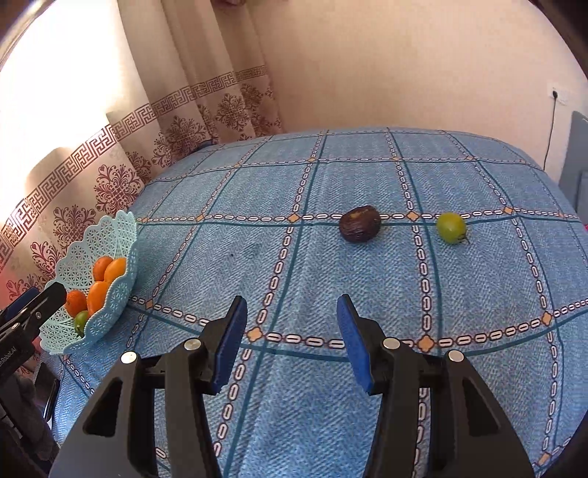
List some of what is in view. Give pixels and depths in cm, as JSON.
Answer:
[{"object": "plain wall", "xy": [404, 66], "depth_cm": 63.9}, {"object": "pale turquoise lattice basket", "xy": [110, 235], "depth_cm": 25.6}, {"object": "dark brown fruit", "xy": [359, 229], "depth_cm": 18.2}, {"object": "small green fruit", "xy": [451, 227], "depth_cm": 16.1}]

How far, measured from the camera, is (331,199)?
0.805 ft

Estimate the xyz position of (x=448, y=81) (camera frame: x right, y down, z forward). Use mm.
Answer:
(664, -684, 598)

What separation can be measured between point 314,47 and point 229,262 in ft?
3.221

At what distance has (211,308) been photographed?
18.3 centimetres

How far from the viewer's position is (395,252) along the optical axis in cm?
18.3

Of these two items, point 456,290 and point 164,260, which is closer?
point 456,290

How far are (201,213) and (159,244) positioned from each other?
0.071 m

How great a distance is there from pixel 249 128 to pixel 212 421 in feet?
2.580

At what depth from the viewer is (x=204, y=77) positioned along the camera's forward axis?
532 mm

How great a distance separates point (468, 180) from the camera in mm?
214

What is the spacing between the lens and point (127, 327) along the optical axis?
0.179 metres

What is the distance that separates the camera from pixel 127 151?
41.1 cm

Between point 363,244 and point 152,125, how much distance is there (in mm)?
529

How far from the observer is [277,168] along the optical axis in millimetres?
321

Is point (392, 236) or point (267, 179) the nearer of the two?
point (392, 236)

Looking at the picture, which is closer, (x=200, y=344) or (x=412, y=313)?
(x=200, y=344)

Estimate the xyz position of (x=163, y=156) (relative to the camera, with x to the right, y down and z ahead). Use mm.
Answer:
(-317, -212, 466)
